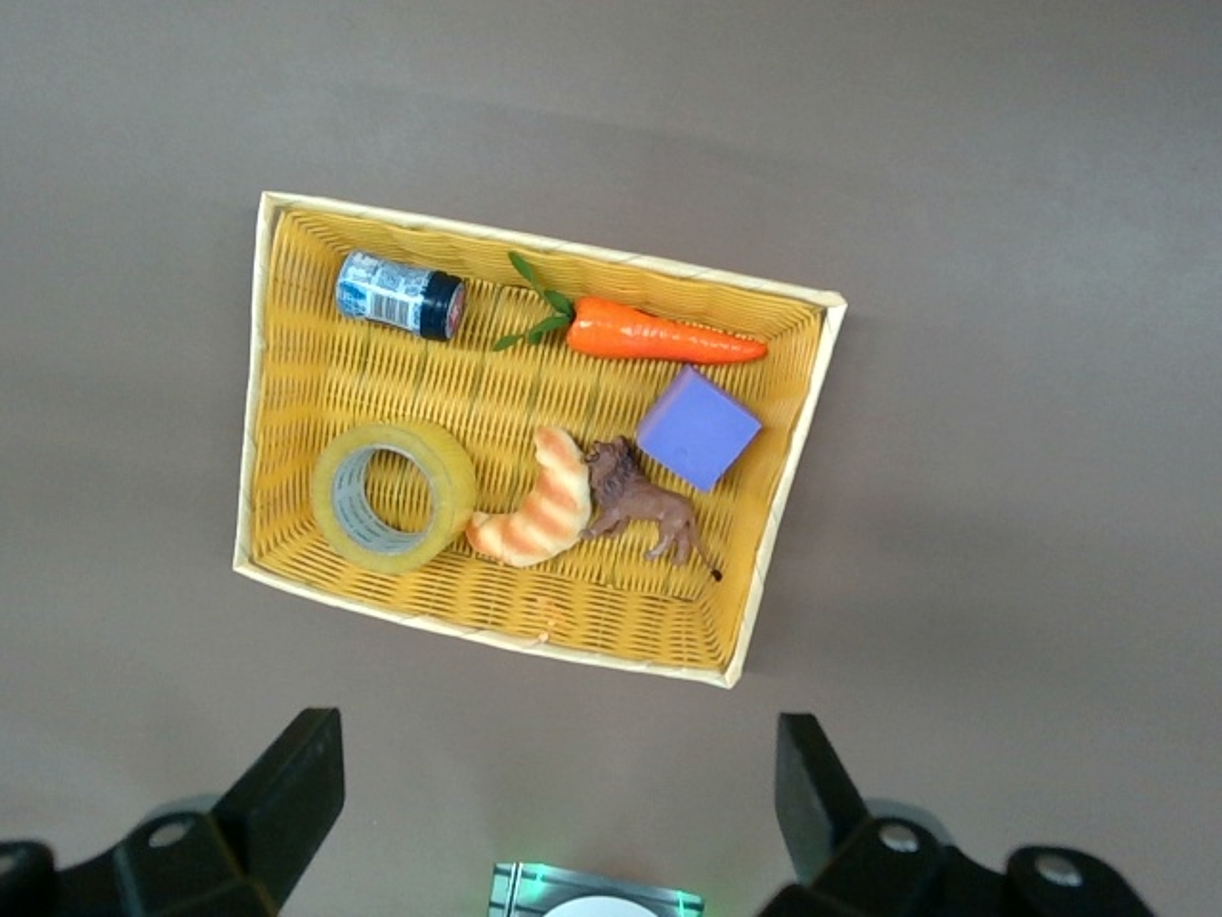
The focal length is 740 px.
Query: How far from the small dark jar @ (400,295) is the yellow basket @ (287,553)? Measure in centimeters. Just the number.
Result: 22.7
Query: The purple block less wide than 3cm? Return a boolean.
Result: False
Query: Depth of the toy croissant from the viewer? Measure in centimeters. Just the number.
Result: 56.3
Query: How much distance lies between the purple block @ (697,428) and the toy carrot @ (661,339), point to point? Measure in centimeters. Just the number.
Result: 7.2
Query: Depth of the small dark jar from the viewer? Measure in centimeters. Just the number.
Result: 50.6
